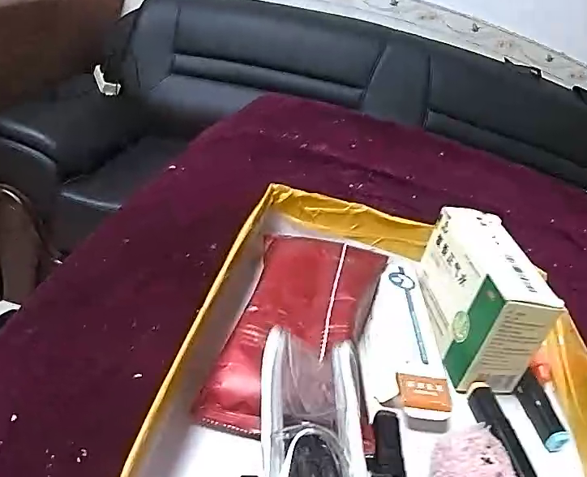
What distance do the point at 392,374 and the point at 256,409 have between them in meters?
0.08

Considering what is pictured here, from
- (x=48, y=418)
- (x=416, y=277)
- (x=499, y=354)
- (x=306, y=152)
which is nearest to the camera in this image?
(x=48, y=418)

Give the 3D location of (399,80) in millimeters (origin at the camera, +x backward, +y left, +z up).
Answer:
(-1492, -318, 507)

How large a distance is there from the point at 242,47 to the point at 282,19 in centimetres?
15.8

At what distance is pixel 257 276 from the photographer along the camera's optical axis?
29.2 cm

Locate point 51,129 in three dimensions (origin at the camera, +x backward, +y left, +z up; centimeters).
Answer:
(-116.4, 61.4, 31.1)

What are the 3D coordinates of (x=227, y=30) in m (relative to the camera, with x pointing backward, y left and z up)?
(-1.499, 0.211, 0.679)

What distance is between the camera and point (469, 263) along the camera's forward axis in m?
0.28

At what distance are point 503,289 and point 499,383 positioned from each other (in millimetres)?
65

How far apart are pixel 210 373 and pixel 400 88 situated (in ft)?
4.68

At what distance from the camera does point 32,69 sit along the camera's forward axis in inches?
49.91

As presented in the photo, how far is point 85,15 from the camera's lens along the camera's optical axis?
1438 millimetres

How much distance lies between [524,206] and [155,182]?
44.4cm

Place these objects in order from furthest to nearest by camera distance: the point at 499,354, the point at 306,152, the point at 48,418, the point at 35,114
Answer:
the point at 35,114 > the point at 306,152 > the point at 499,354 > the point at 48,418

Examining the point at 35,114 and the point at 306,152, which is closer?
the point at 306,152

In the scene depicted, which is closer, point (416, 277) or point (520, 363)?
point (520, 363)

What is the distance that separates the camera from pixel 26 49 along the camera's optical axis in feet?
3.97

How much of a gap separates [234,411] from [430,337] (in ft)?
0.42

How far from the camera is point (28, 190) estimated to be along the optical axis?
3.834 ft

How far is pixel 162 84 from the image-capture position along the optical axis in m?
1.52

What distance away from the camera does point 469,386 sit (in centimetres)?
26.7

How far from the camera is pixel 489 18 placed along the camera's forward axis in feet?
5.18
